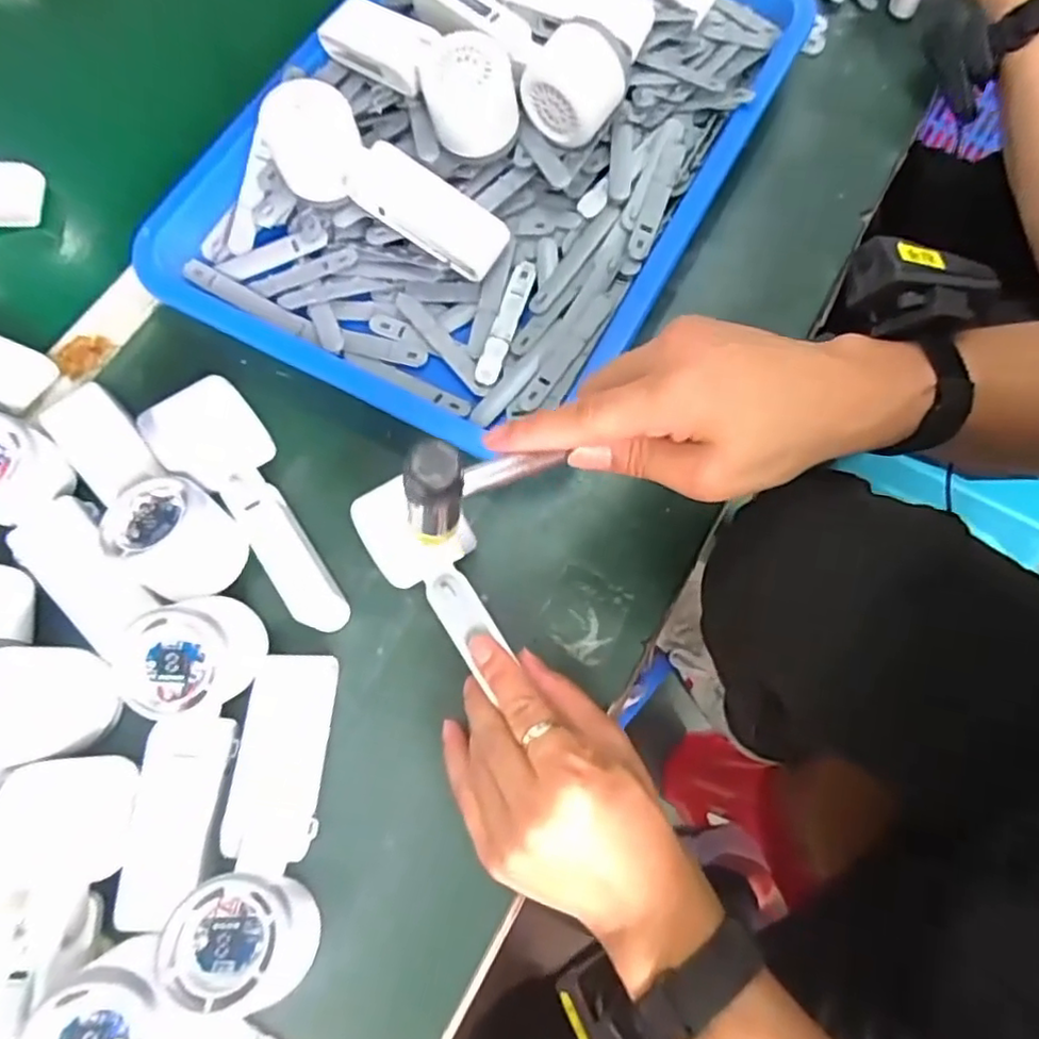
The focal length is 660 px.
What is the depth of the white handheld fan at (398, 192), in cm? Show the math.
Endpoints: (262, 99), (484, 276)
Physical size: about 18.7 cm
Size in the image = sqrt((484 - 262)^2 + (276 - 99)^2) = 284 px
Depth = focal length * physical size / size in the image = 660 * 18.7 / 284 = 43.5 cm
